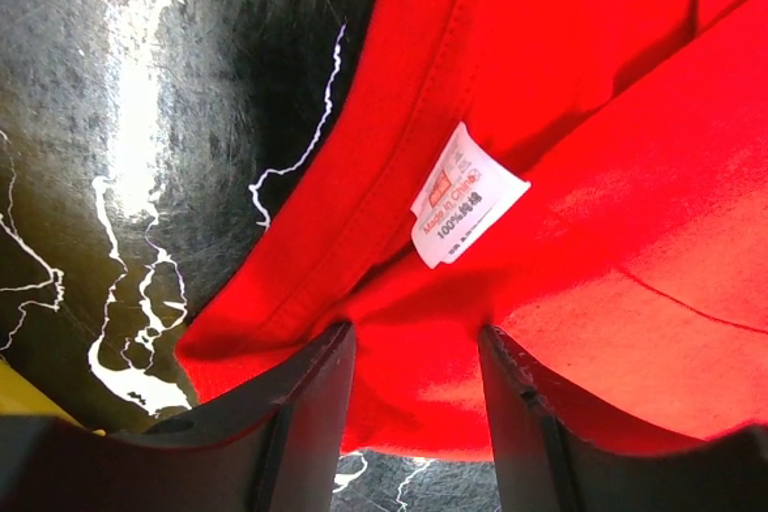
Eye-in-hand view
What advance is still needed to bring the fingertips level with the red t-shirt located at [657, 89], in centimetres? No need to be exact. Number only. 3
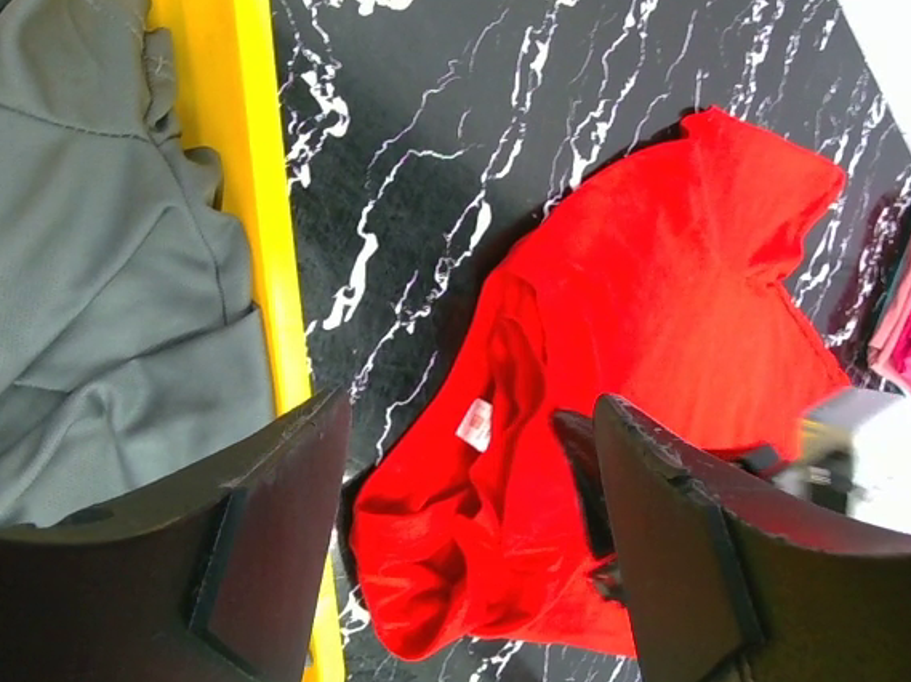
What advance is still needed to bring the fingertips level with the cloth located at [646, 296], in centimetres? No need to be exact. Number only. 23
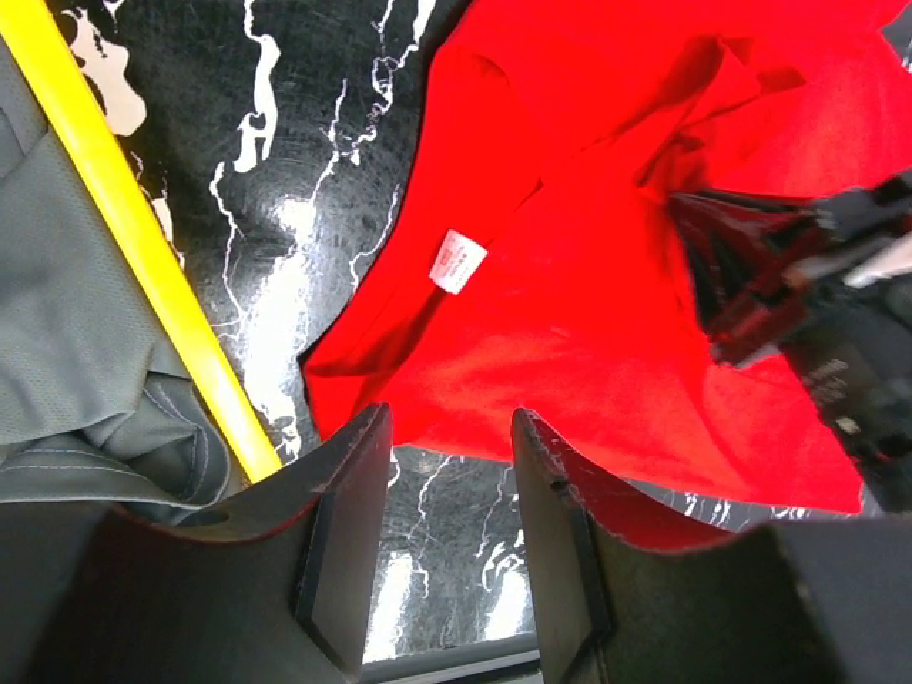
What advance is still needed to bring the fingertips level with the cloth located at [577, 110], in centimetres? No need to be exact. Number only. 19
